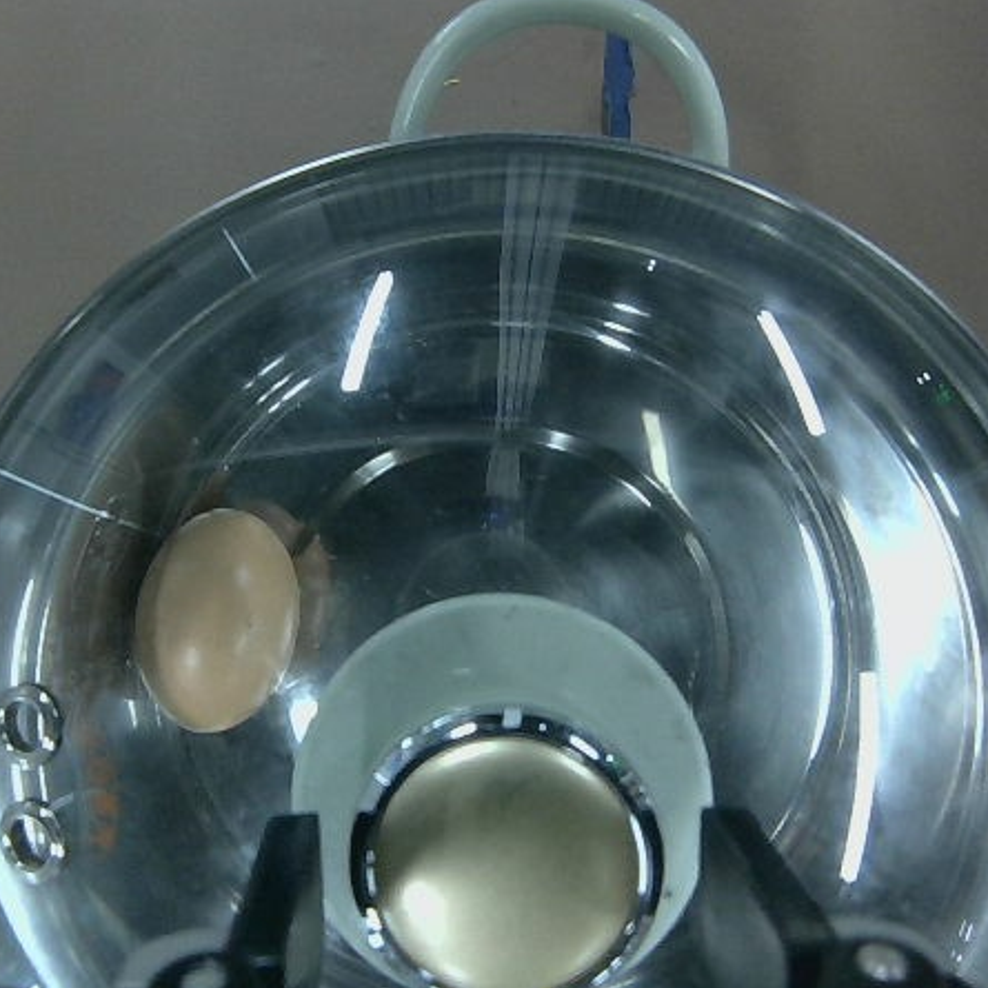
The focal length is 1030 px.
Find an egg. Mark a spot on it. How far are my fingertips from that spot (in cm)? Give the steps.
Where the fingertips would meet: at (509, 869), depth: about 16.0 cm
Egg: at (216, 611), depth: about 26.1 cm
Forward = object depth - fingertip depth = 26.1 - 16.0 = 10.1 cm
Right of the fingertips: about -6.8 cm
Down from the fingertips: about -2.7 cm
Distance = sqrt(forward^2 + right^2 + down^2) = sqrt(10.1^2 + (-6.8)^2 + (-2.7)^2) = 12.5 cm
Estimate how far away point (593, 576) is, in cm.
28.2
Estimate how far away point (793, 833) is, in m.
0.27
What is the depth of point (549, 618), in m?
0.17
